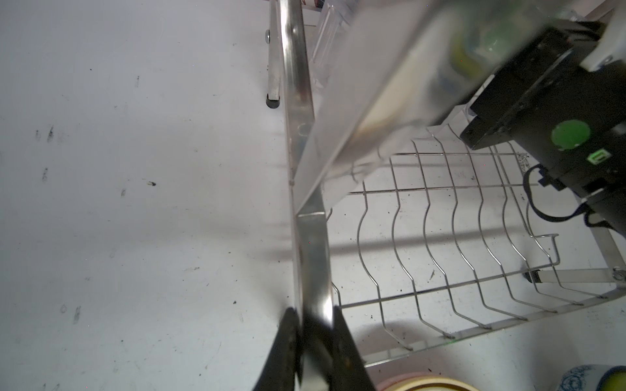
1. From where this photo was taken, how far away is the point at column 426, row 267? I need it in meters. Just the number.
0.244
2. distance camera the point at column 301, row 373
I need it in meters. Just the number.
0.063
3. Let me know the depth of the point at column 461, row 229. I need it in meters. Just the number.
0.268
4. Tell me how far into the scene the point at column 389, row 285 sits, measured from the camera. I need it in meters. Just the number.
0.230
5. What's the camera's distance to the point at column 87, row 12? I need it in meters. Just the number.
0.246
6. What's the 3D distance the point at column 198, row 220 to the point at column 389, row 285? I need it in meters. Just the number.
0.203
